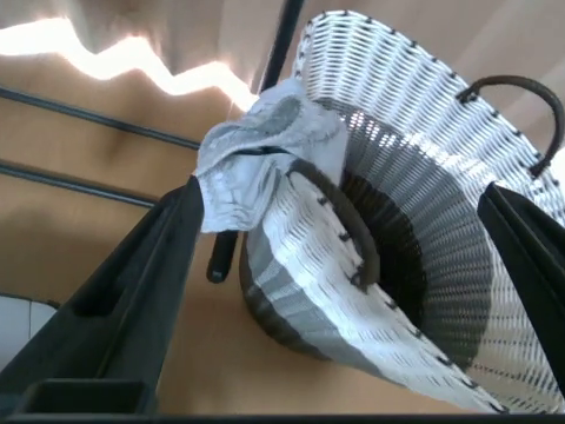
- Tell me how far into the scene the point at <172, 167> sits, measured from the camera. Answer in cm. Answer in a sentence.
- It's 81.9 cm away.
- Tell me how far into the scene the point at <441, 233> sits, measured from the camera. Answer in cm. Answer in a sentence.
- It's 66.2 cm away.
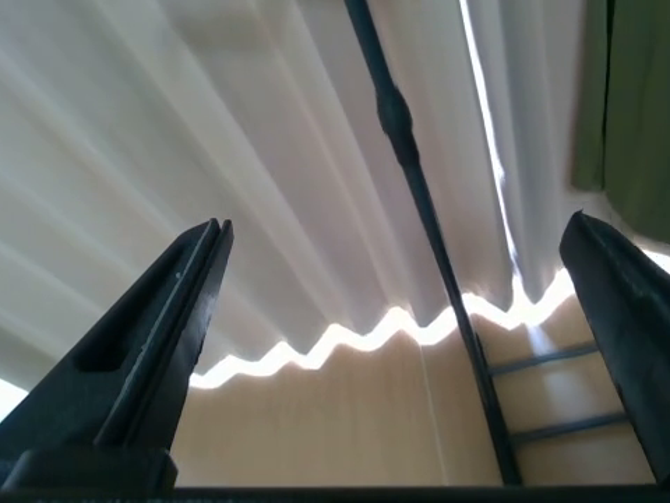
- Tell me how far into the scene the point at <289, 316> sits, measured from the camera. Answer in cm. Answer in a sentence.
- It's 121.4 cm away.
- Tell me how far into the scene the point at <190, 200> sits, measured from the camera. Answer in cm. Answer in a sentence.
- It's 90.1 cm away.
